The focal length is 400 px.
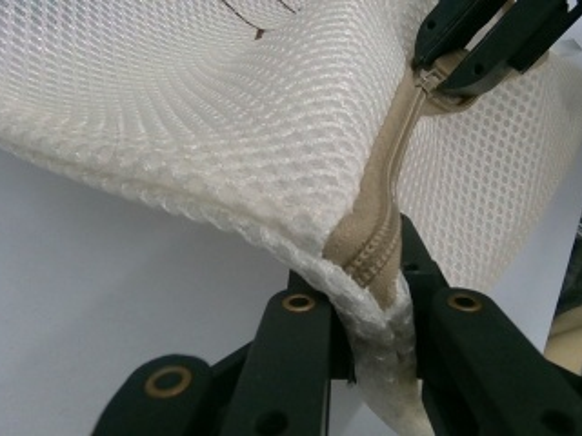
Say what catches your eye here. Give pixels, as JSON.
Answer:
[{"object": "tan zipper", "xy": [391, 173]}]

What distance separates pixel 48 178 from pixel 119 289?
44mm

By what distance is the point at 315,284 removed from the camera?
73 mm

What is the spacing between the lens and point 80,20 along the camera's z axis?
5.54 inches

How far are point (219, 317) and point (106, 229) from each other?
0.147 ft

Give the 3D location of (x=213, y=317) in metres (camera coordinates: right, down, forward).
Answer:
(-0.024, 0.031, 0.124)

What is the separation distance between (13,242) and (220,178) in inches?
3.08

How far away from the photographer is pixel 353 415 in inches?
4.37

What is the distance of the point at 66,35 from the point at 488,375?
0.503 ft

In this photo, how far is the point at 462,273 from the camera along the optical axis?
0.142 metres

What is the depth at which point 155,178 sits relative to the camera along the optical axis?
0.082 meters

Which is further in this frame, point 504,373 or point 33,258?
point 33,258

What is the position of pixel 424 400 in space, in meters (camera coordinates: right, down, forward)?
(0.025, 0.034, 0.071)

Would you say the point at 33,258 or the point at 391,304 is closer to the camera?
the point at 391,304

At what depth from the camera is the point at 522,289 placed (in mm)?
170

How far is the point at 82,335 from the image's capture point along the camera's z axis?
0.366 ft

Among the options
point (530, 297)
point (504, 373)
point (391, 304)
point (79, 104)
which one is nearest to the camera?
point (504, 373)

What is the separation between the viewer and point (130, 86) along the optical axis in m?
0.131
